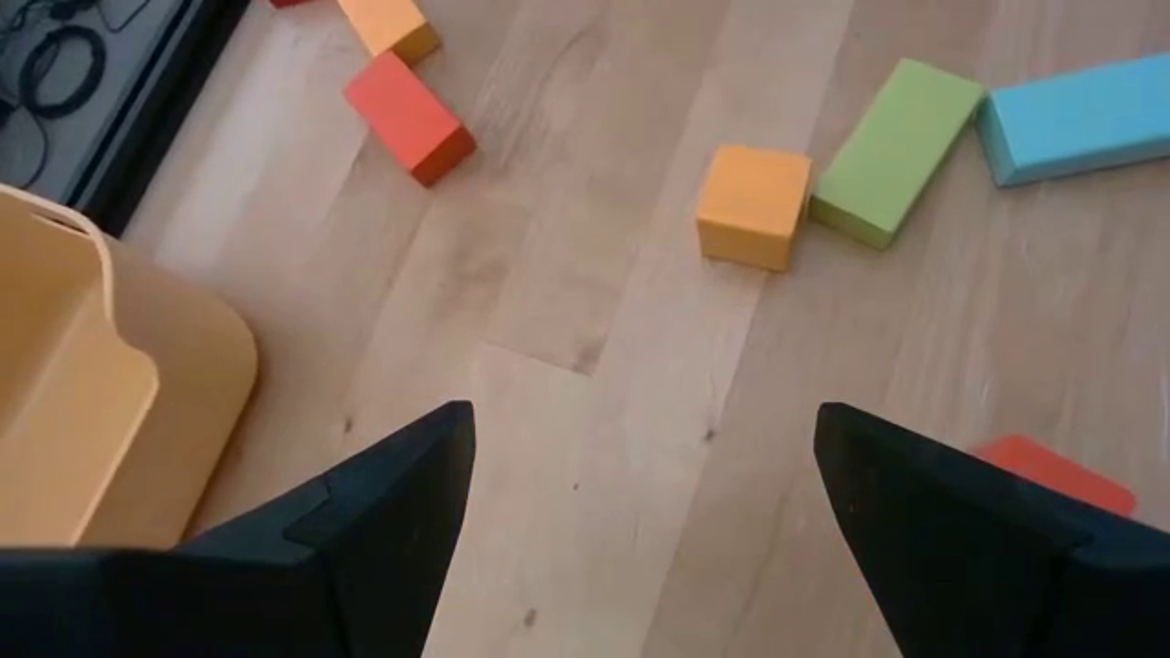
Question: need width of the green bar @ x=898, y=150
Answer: 30 mm

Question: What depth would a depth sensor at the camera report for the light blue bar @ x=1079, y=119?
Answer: 181 mm

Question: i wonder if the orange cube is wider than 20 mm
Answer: yes

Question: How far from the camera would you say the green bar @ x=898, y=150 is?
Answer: 192 mm

